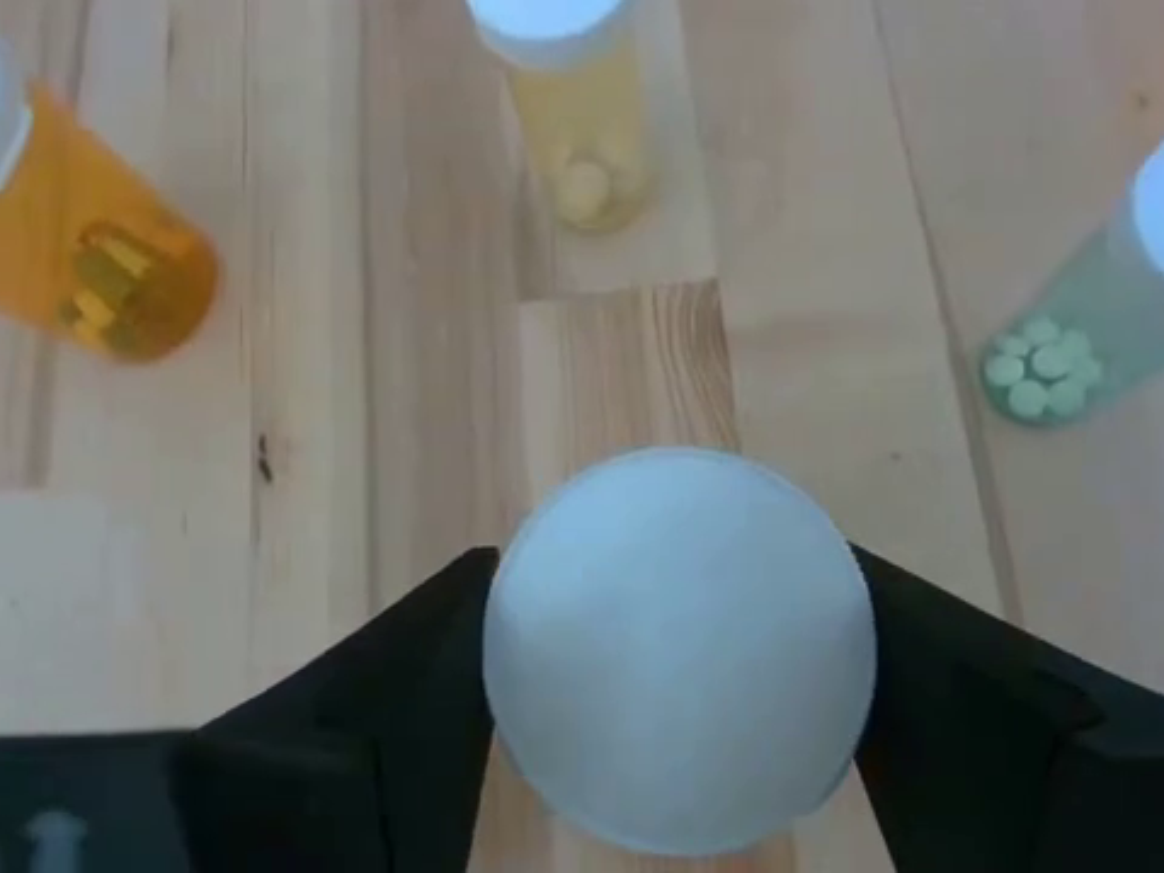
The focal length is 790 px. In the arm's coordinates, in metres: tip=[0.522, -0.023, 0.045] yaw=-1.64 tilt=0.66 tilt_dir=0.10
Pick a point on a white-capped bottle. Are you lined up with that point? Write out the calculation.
White-capped bottle: at (680, 653)
Where the gripper would land, going straight down: (656, 581)
Offset right in the image ≈ 0.004 m
Offset up in the image ≈ -0.011 m
Image right, in the arm's axes = (cos(yaw), sin(yaw)) = (cos(-1.64), sin(-1.64)) = (-0.069, -0.998)
Image up, in the arm's axes = (-sin(yaw), cos(yaw)) = (0.998, -0.069)
Move = offset right · image right + offset up · image up = 0.004 · (-0.069, -0.998) + (-0.011) · (0.998, -0.069) = (-0.011, -0.003) m
Goal = tip + move = (0.522, -0.023) + (-0.011, -0.003) = (0.511, -0.026) m
Length of the move = √((-0.011)² + (-0.003)²) = 0.011 m
Lined up (within 0.02 m)? 0.011 < 0.02, so yes
